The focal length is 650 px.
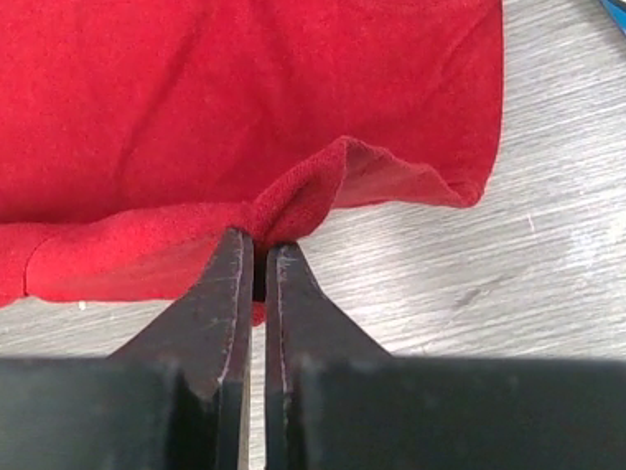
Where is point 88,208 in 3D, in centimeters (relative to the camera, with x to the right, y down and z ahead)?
(-13.3, -1.6, 37.5)

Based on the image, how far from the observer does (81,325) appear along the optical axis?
1.262ft

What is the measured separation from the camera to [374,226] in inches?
13.36

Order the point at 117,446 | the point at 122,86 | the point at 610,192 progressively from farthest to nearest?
1. the point at 122,86
2. the point at 610,192
3. the point at 117,446

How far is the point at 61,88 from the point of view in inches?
14.72

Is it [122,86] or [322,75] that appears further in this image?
[122,86]

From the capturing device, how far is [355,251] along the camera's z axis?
34.4 centimetres

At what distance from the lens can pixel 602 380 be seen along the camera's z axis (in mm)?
36

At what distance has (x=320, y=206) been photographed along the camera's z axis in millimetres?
141

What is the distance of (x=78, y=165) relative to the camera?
0.375m

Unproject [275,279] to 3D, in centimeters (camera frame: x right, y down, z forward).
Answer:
(-0.7, 0.7, 11.3)

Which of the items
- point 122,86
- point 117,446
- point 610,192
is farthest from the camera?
point 122,86

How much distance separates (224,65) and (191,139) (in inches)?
1.79

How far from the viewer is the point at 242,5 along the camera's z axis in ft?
1.132

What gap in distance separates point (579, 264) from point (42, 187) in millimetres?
302

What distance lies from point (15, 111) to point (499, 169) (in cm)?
28.6

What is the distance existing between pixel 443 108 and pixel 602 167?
0.079 meters

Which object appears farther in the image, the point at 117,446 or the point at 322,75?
the point at 322,75

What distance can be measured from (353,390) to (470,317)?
31.0 centimetres

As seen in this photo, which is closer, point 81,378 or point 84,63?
point 81,378

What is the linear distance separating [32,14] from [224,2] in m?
0.127

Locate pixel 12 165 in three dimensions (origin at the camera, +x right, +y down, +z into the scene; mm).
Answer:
(-186, -43, 385)

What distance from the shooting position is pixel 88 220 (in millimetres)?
375
